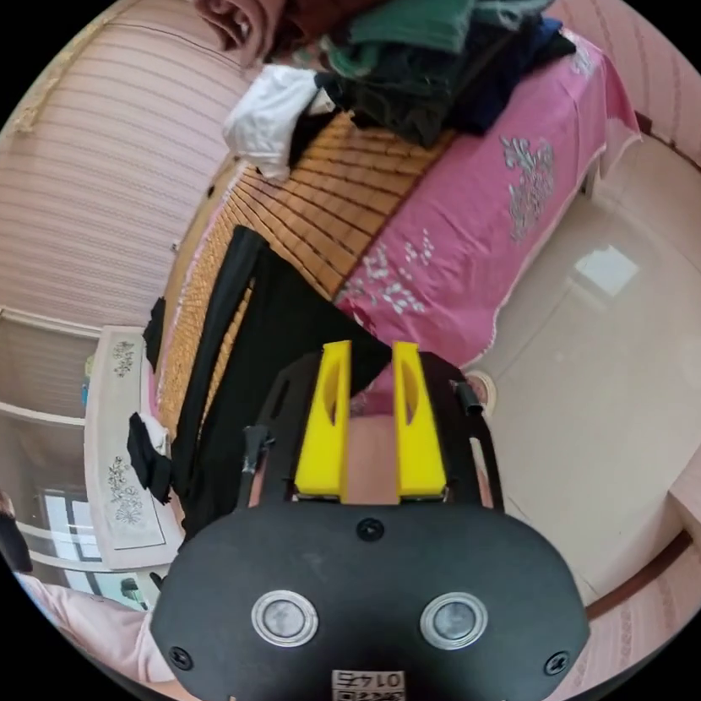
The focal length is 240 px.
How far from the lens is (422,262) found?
0.220 m

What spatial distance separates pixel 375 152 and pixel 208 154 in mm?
1819

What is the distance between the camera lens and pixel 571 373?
478 millimetres

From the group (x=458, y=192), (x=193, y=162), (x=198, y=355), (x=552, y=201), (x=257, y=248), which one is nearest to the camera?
(x=458, y=192)

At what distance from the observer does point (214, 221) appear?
32.43 inches

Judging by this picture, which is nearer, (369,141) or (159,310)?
(369,141)

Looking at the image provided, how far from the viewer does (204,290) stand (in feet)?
2.169

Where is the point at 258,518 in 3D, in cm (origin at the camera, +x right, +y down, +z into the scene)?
(-2.3, 4.0, 4.7)

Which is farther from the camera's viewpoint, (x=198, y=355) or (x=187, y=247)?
(x=187, y=247)

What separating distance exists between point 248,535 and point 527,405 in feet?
2.413

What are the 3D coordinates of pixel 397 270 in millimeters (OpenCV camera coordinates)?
(46, -80, 227)

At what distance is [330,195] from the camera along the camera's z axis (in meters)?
0.297

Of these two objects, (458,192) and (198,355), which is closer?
(458,192)

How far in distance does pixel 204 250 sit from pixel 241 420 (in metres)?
0.789

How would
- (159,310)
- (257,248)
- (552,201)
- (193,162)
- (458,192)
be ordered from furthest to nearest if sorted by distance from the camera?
1. (159,310)
2. (193,162)
3. (257,248)
4. (552,201)
5. (458,192)

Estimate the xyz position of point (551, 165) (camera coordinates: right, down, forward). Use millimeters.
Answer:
(260, -244, 182)

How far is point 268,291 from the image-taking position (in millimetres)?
350

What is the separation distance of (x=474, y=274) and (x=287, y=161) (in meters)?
0.426

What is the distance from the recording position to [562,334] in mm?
507

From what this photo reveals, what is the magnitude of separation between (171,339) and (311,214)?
3.682 ft

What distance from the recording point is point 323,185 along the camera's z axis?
314 millimetres

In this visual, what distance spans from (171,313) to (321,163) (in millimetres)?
1289

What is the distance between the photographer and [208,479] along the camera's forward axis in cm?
45.7
